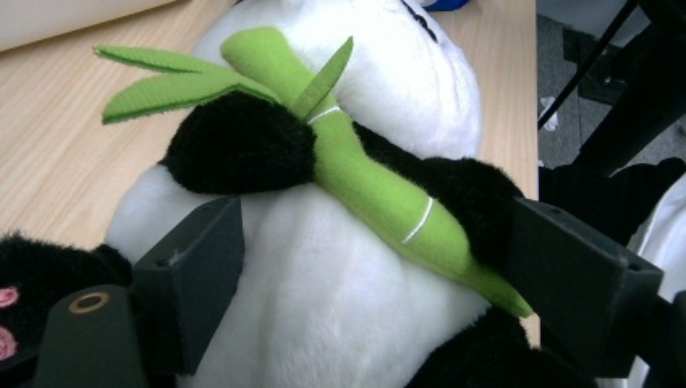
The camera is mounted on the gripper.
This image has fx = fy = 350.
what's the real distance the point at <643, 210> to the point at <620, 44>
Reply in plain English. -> That's roughly 130.7 cm.
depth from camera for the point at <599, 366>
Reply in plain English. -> 6.4 cm or so.
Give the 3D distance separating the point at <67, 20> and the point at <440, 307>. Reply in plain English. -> Estimated: 28.5 cm.
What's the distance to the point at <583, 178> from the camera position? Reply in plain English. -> Looks like 35.7 cm.
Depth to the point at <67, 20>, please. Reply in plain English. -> The camera is 22.7 cm from the point at <67, 20>.
